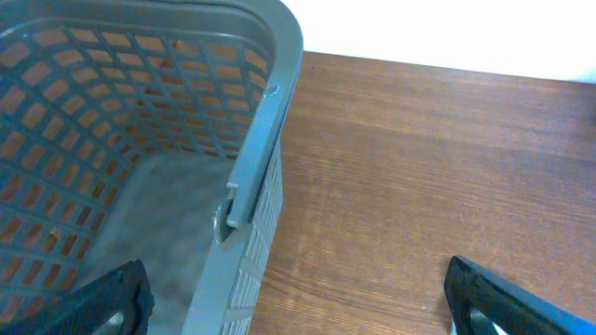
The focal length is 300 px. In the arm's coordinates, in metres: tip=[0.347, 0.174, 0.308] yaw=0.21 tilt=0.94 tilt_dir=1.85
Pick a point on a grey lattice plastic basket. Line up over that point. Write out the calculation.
Grey lattice plastic basket: pixel (143, 80)
Where the gripper would land: (322, 312)
Gap right in the picture ≈ -0.192 m
Gap up in the picture ≈ 0.232 m
Picture right, in the arm's axes = (cos(yaw), sin(yaw)) = (cos(0.21), sin(0.21)) = (0.978, 0.208)
Picture up, in the arm's axes = (-sin(yaw), cos(yaw)) = (-0.208, 0.978)
Move = gap right * picture right + gap up * picture up = -0.192 * (0.978, 0.208) + 0.232 * (-0.208, 0.978) = (-0.236, 0.187) m
Goal = tip + move = (0.347, 0.174) + (-0.236, 0.187) = (0.111, 0.361) m
Length of the move = sqrt((-0.236)^2 + 0.187^2) = 0.301 m
Lined up to begin with (within 0.02 m)? 0.301 >= 0.02, so no
